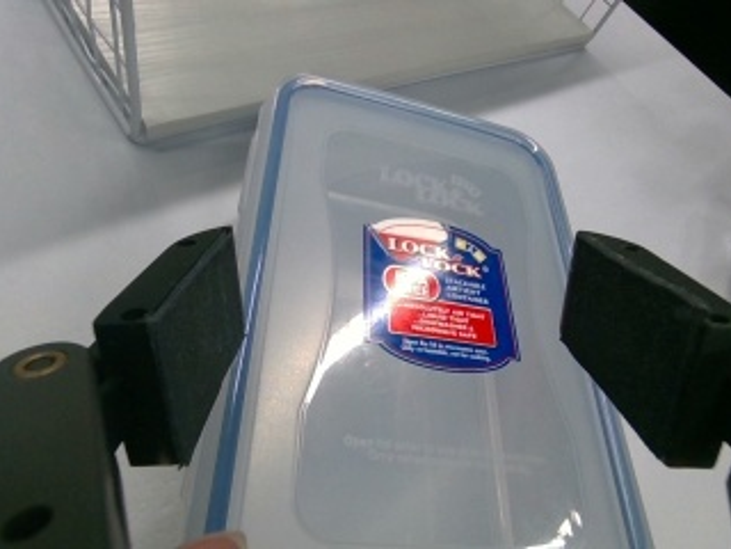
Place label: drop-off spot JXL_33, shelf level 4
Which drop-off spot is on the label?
The drop-off spot on the label is JXL_33.

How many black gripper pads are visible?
Two gripper pads.

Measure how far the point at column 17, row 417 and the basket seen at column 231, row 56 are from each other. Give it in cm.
25.5

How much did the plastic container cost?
I can't tell the container's price from this photo.

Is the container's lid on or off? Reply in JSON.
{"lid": "on"}

